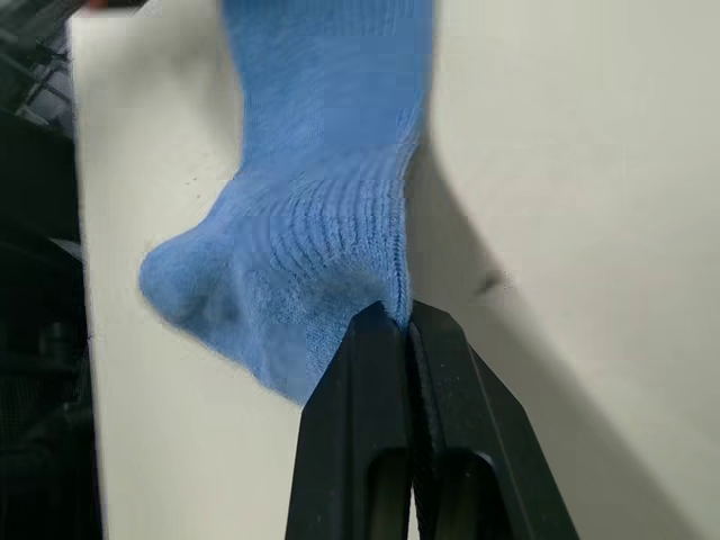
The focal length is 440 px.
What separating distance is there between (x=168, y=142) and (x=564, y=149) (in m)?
0.181

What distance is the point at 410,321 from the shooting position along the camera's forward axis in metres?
0.084

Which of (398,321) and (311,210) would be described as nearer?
(398,321)

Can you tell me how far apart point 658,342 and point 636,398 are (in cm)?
1.2

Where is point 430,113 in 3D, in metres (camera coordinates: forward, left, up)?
(0.130, -0.022, 0.047)

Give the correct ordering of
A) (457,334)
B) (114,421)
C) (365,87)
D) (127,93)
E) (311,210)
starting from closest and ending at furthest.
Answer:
(457,334) → (311,210) → (365,87) → (114,421) → (127,93)

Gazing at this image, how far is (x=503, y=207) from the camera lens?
112 millimetres

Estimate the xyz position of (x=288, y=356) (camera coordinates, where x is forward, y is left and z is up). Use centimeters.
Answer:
(11.4, 1.8, -2.2)

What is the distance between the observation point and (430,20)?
0.137 meters

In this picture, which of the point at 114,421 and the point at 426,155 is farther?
the point at 114,421

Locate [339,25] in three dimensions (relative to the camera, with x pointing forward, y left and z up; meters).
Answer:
(0.149, 0.006, 0.085)

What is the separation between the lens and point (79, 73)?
297mm

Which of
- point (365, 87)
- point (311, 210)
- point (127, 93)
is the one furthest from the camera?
point (127, 93)

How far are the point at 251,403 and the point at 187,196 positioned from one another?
0.102 m

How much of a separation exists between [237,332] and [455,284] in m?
0.067

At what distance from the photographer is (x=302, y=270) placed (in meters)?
0.106

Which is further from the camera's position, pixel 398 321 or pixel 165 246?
pixel 165 246

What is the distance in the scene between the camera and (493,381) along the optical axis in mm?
69

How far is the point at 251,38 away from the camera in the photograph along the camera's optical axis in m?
0.168

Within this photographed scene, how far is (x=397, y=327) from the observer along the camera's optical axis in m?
0.082

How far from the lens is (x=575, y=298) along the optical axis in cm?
9.8

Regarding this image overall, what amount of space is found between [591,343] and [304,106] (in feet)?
0.383

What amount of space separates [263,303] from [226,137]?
10.3 cm
